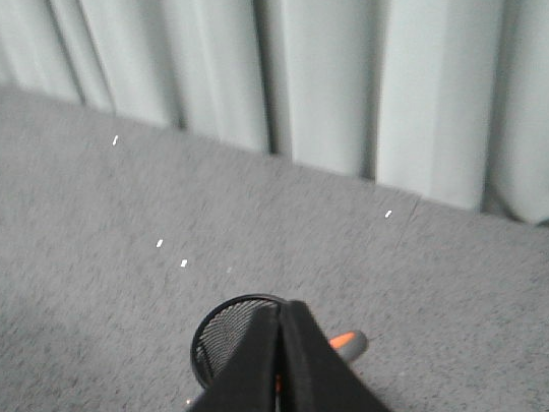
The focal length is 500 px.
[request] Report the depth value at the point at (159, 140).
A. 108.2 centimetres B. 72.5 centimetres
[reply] B
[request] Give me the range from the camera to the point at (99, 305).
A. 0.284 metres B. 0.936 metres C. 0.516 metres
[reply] C
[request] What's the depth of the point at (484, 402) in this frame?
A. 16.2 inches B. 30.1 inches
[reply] A
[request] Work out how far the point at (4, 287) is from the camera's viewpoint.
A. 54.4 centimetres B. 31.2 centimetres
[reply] A
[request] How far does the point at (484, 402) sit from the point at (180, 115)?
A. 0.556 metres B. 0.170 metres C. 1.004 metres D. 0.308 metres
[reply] A
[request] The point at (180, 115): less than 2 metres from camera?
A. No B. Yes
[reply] B
